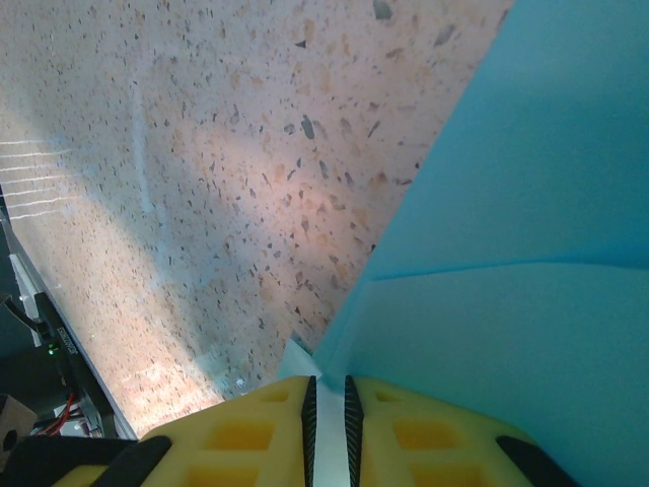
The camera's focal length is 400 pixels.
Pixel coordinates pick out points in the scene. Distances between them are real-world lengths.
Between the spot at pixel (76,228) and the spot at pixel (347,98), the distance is 24.8cm.
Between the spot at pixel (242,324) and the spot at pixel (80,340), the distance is 30.9cm.
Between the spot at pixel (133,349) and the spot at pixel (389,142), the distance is 21.7cm.
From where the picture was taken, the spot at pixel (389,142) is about 7.0cm away.
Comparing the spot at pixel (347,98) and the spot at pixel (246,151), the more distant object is the spot at pixel (246,151).
